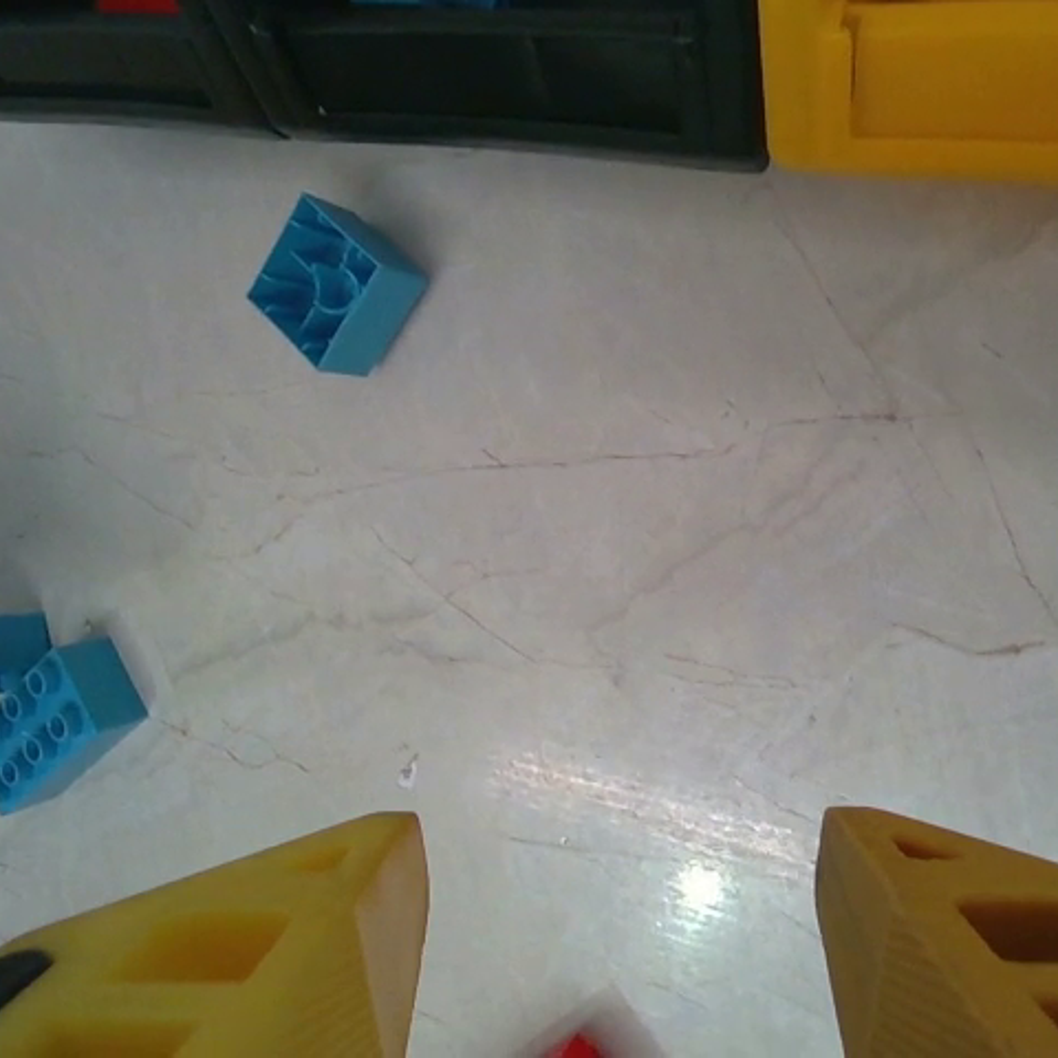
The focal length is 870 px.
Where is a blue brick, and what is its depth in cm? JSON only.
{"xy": [9, 644], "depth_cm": 29.3}
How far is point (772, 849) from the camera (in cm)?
20.1
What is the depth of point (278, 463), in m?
0.254
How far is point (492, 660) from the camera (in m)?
0.229
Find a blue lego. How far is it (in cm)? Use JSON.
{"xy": [338, 287], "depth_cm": 22.6}
